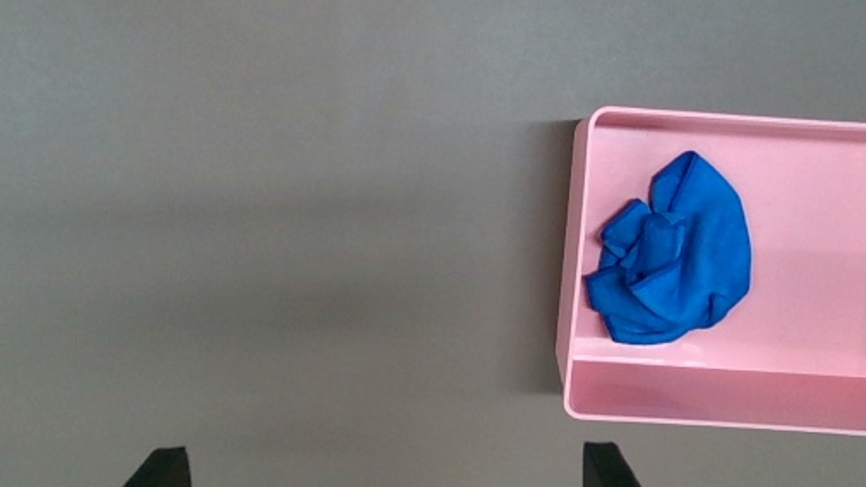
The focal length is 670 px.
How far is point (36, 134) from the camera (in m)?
0.60
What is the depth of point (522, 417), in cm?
62.9
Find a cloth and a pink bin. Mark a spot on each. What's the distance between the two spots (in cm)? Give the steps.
Cloth: at (673, 273), depth ≈ 56.2 cm
Pink bin: at (851, 331), depth ≈ 60.7 cm
Difference across the image ≈ 19.2 cm
Depth difference = 60.7 − 56.2 = 4.5 cm
Straight-line distance = √(difference across the image² + depth difference²) = √(19.2² + 4.5²) = 19.7 cm
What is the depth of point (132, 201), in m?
0.61
